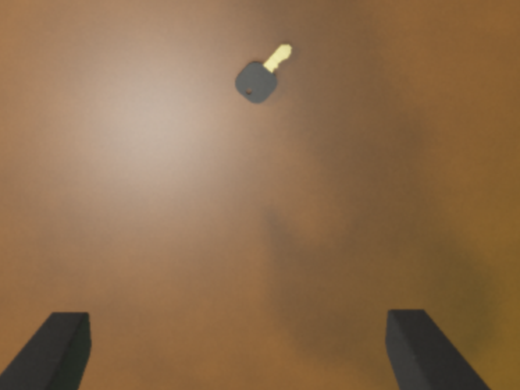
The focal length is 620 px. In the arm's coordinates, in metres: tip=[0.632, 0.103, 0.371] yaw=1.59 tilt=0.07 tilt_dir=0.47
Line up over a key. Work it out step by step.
Key: at (260, 77)
Spot straight below the gripper: (225, 51)
Error right in the picture ≈ 0.022 m
Error up in the picture ≈ -0.015 m
Picture right, in the arm's axes = (cos(yaw), sin(yaw)) = (cos(1.59), sin(1.59)) = (-0.019, 1.000)
Picture up, in the arm's axes = (-sin(yaw), cos(yaw)) = (-1.000, -0.019)
Move = error right * picture right + error up * picture up = 0.022 * (-0.019, 1.000) + (-0.015) * (-1.000, -0.019) = (0.015, 0.022) m
Goal = tip + move = (0.632, 0.103) + (0.015, 0.022) = (0.647, 0.125) m
Distance to move = sqrt(0.015^2 + 0.022^2) = 0.027 m
Lined up already (within 0.02 m)? 0.027 >= 0.02, so no
